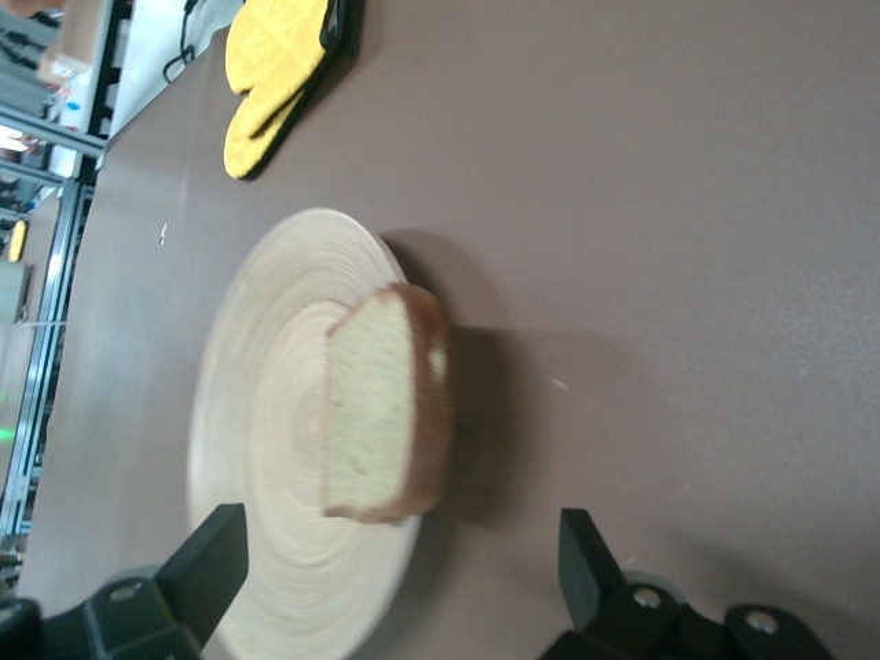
How far is the bread displaced sideways from the gripper fingers?
left by 12 millimeters
Point the gripper at the plate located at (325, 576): going by the camera picture, up or down?
(A) up
(B) down
(B) down
Do we move right or left to line up with the plate?
(A) right
(B) left
(B) left
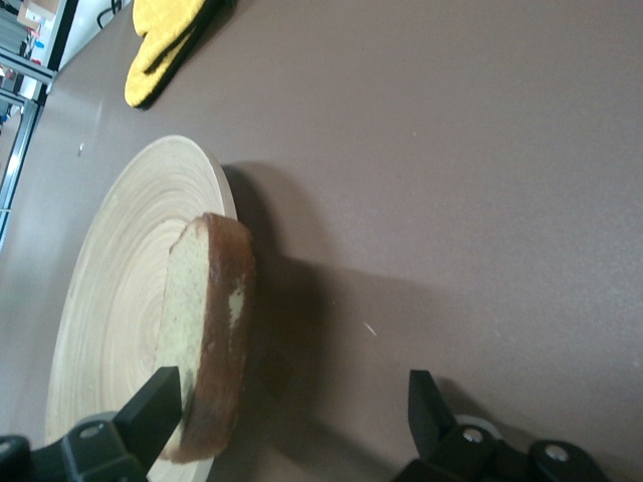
How far is the plate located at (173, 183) displaced sideways from the gripper fingers?
(A) right by 107 millimeters
(B) left by 107 millimeters
(B) left by 107 millimeters
Point the gripper at the plate: going by the camera picture, up or down?
(A) up
(B) down
(A) up
Do we move right or left to line up with the bread located at (211, 265)?
(A) left
(B) right
(A) left
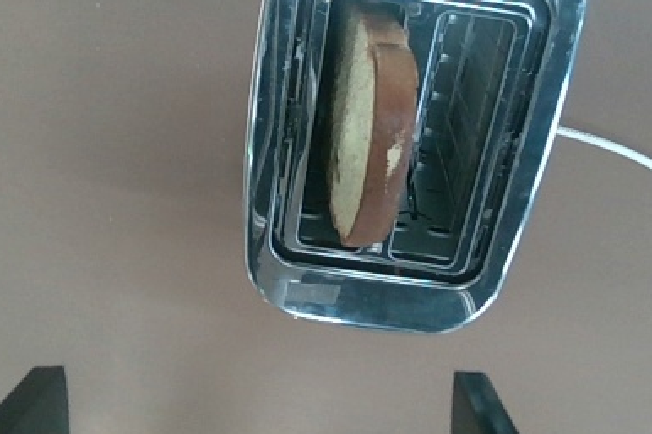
How far is the bread displaced sideways from the gripper fingers?
(A) right by 40 millimeters
(B) left by 40 millimeters
(A) right by 40 millimeters
Point the gripper at the bread: going by the camera picture, up or down?
(A) up
(B) down
(A) up
